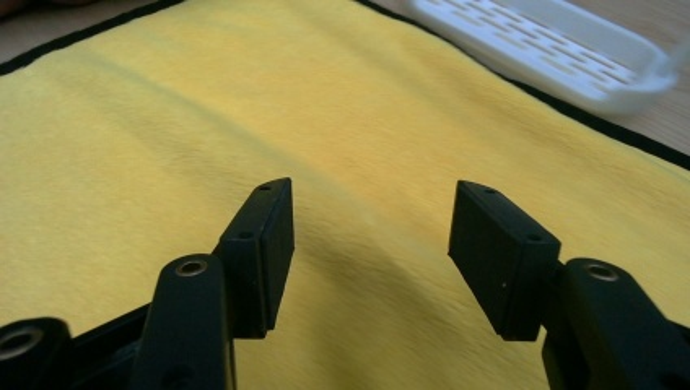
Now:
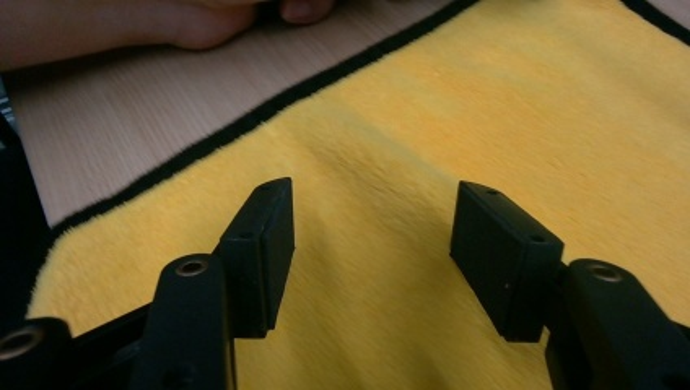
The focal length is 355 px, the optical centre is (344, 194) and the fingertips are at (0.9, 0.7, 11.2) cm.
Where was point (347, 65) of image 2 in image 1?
[101, 26]
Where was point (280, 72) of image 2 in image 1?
[44, 33]
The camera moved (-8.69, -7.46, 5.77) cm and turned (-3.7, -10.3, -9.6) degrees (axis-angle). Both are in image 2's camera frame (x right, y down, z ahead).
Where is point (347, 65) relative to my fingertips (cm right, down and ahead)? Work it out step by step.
In image 1: (101, 26)
Lens distortion: small
With the camera's turn undone = (101, 26) rotated by (3.7, 10.3, 9.6) degrees = (209, -17)
Disparity in x = 209 - 347 = -138 px
Pixels from centre = 209 - 344 = -135 px
Depth = (focal length * move right - pixels from centre * move ahead) / disparity = (355 * (-8.69) - (-135) * 5.77) / (-138) = (-3084.95 - (-778.95)) / (-138) = -2306 / (-138) = 16.7 cm
Right of the camera = (x - centre x) * depth / focal length = (347 - 344) * 16.7 / 355 = 0.1 cm
Down from the camera = (y - centre y) * depth / focal length = (65 - 194) * 16.7 / 355 = -6.1 cm
From the fingertips = (right, down, depth) - fingertips = (0.1, -6.1, 16.7) - (0.9, 0.7, 11.2) = (-0.8, -6.8, 5.5) cm
Would the fingertips close on that exact spot? no
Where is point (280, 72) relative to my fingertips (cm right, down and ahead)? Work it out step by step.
In image 1: (44, 33)
Lens distortion: small
With the camera's turn undone = (44, 33) rotated by (3.7, 10.3, 9.6) degrees = (161, -14)
Disparity in x = 161 - 280 = -119 px
Pixels from centre = 161 - 344 = -183 px
Depth = (focal length * move right - pixels from centre * move ahead) / disparity = (355 * (-8.69) - (-183) * 5.77) / (-119) = (-3084.95 - (-1055.91)) / (-119) = -2029.04 / (-119) = 17.1 cm
Right of the camera = (x - centre x) * depth / focal length = (280 - 344) * 17.1 / 355 = -3.1 cm
Down from the camera = (y - centre y) * depth / focal length = (72 - 194) * 17.1 / 355 = -5.9 cm
From the fingertips = (right, down, depth) - fingertips = (-3.1, -5.9, 17.1) - (0.9, 0.7, 11.2) = (-4.0, -6.6, 5.9) cm
Would the fingertips close on that exact spot? no
